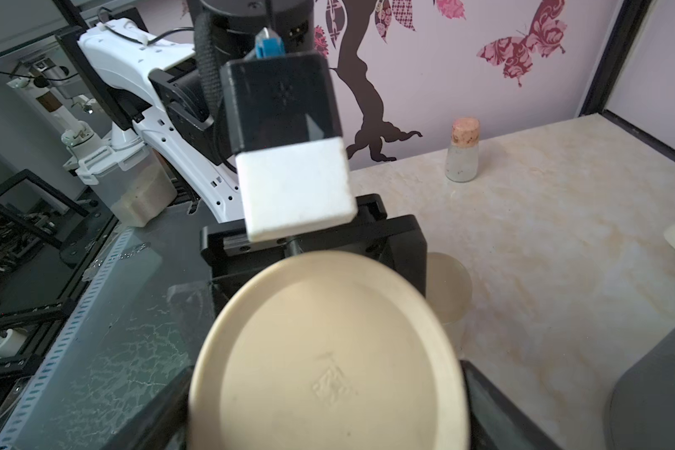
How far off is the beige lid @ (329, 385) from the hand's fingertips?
Close to 0.020 m.

